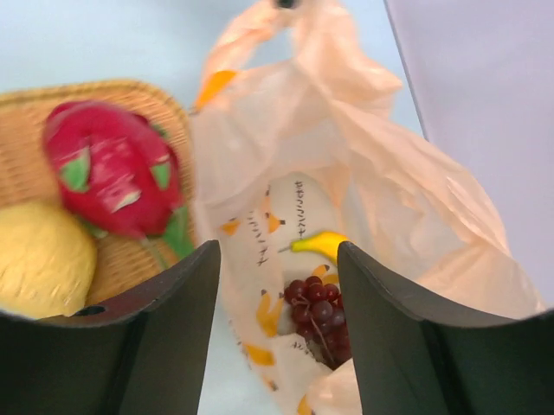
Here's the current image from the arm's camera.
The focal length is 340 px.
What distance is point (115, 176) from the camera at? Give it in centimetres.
The camera is 23.6cm from point (115, 176).
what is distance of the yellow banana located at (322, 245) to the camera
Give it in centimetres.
The yellow banana located at (322, 245) sits about 40.4cm away.
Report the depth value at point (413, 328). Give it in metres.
0.065m, roughly.
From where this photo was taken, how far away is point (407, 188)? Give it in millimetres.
Point (407, 188) sits about 269mm away.
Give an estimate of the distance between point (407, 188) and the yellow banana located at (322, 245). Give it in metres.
Just about 0.156m.
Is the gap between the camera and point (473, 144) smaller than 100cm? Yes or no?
yes
